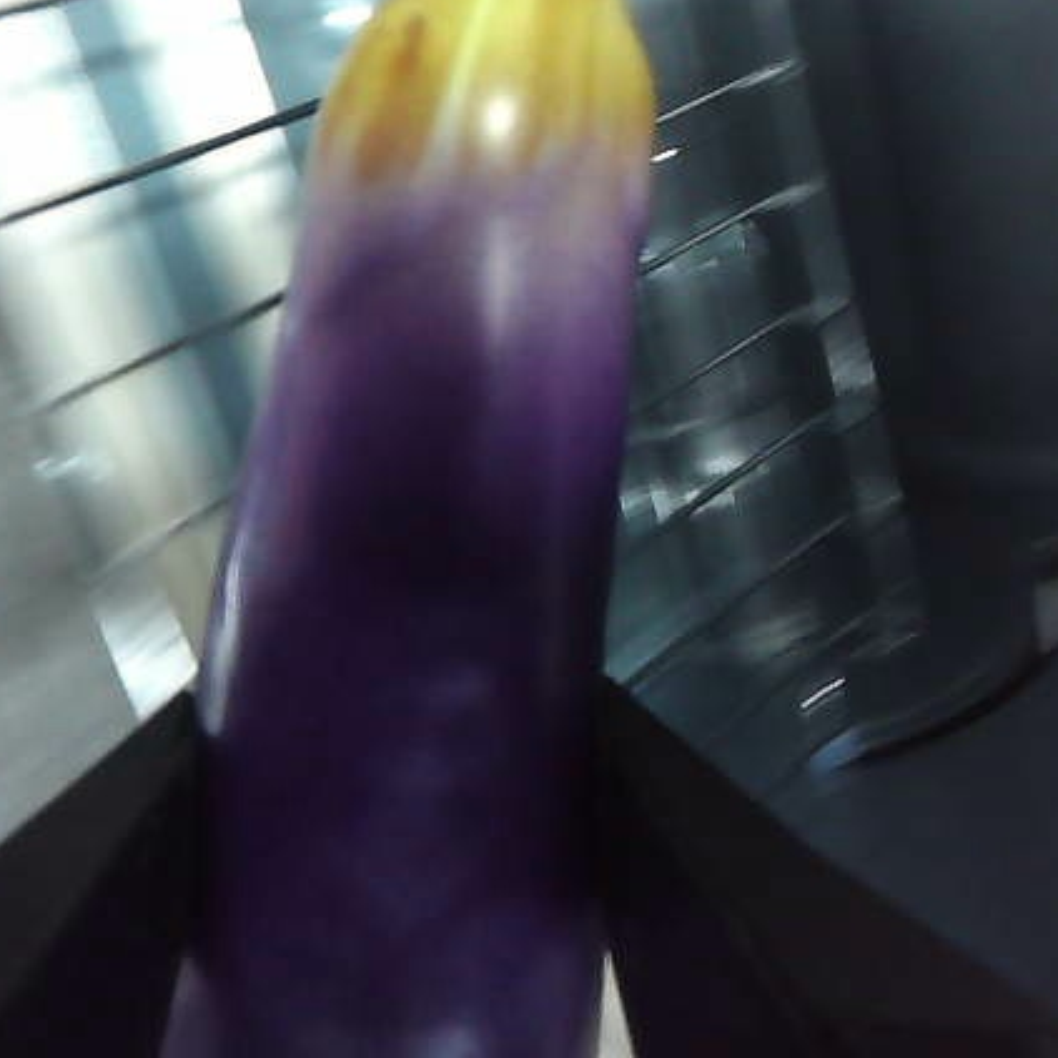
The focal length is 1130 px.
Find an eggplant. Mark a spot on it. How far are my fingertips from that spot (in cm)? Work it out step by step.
Where the fingertips would meet: at (397, 724), depth ≈ 12.3 cm
Eggplant: at (404, 658), depth ≈ 9.3 cm
Ahead = object depth - fingertip depth = 9.3 - 12.3 = -3.0 cm
Right of the fingertips ≈ 0.0 cm
Down from the fingertips ≈ -1.3 cm
Straight-line distance = √(ahead² + right² + down²) = √((-3.0)² + 0.0² + (-1.3)²) = 3.3 cm
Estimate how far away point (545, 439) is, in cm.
9.5
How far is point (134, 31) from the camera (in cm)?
22.0
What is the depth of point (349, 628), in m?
0.093
